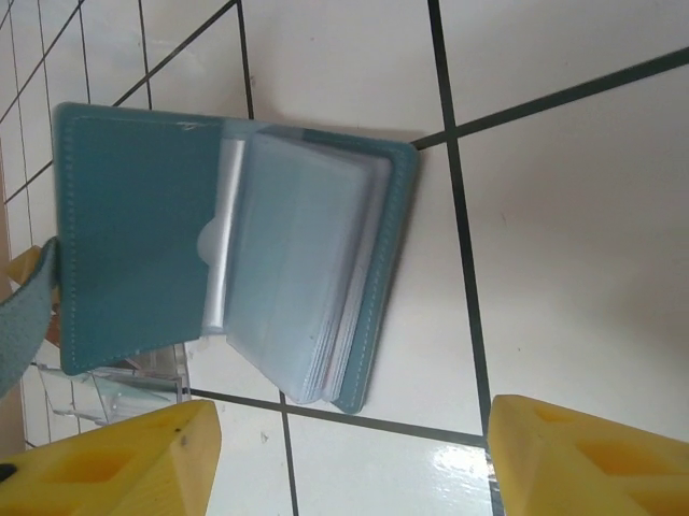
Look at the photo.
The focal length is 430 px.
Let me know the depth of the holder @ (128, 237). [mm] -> 159
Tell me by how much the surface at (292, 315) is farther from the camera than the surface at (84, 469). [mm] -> 99
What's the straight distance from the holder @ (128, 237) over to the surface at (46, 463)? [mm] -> 108
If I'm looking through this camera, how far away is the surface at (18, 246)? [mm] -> 502
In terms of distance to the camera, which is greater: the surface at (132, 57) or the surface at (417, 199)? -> surface at (132, 57)
